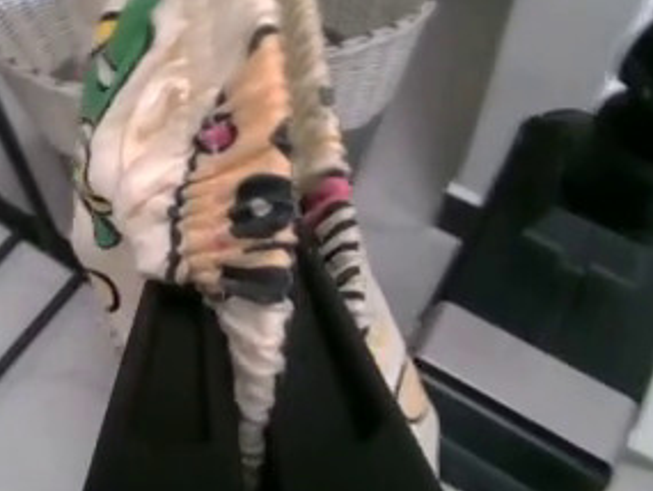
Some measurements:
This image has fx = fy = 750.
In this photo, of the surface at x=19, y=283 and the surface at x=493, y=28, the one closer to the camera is the surface at x=19, y=283.
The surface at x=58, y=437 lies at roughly 101.0 cm from the camera.
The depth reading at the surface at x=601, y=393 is 53.8 cm.
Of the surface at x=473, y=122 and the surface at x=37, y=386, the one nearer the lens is the surface at x=37, y=386.
